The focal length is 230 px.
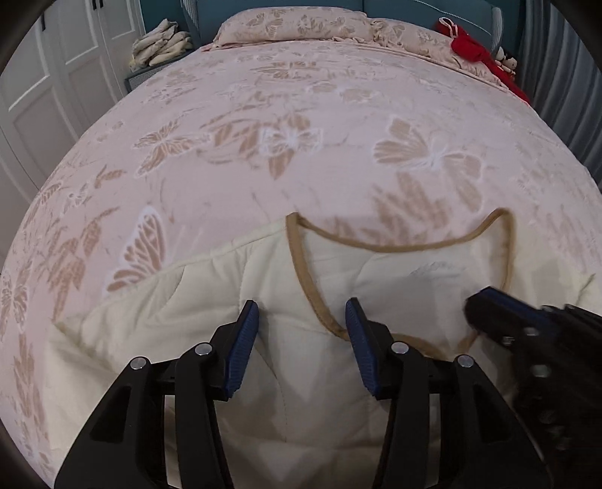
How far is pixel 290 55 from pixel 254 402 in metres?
0.676

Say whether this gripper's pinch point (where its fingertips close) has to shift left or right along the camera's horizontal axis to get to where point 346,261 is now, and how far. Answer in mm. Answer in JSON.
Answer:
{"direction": "right", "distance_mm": 28}

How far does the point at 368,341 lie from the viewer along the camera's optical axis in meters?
0.081

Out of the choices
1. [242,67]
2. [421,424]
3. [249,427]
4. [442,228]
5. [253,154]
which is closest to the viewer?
[421,424]

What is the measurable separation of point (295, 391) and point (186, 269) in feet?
0.332

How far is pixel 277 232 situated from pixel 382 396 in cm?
11.8

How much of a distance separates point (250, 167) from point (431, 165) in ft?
0.575

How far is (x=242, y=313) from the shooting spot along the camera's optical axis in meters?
0.104

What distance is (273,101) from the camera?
270 mm

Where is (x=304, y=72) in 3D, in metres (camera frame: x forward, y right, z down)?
(0.353, 0.007, -0.327)

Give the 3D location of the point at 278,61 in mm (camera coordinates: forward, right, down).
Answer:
(421, -54, -435)

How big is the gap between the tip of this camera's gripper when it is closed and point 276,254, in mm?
36

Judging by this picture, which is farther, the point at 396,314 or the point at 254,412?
the point at 396,314

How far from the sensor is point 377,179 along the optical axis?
7.18 inches

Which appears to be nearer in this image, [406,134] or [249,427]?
[249,427]

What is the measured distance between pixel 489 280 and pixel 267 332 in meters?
0.161

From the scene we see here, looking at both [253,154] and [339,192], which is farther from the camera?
[253,154]

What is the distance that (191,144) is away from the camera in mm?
220

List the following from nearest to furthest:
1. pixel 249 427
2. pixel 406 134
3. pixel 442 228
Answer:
pixel 249 427, pixel 442 228, pixel 406 134

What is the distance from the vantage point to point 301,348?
0.378 feet

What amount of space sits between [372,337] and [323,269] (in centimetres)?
6.2

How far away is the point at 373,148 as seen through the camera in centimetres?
20.7

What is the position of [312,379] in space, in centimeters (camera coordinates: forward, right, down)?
(10.6, 0.6, 7.0)

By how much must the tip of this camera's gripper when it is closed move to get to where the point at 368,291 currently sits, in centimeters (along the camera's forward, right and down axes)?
(0.1, 4.0, -0.7)

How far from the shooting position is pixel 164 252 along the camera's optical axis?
147mm

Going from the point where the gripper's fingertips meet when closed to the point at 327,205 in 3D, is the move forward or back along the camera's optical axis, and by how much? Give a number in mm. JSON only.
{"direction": "forward", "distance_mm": 37}

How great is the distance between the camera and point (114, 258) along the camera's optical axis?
143mm
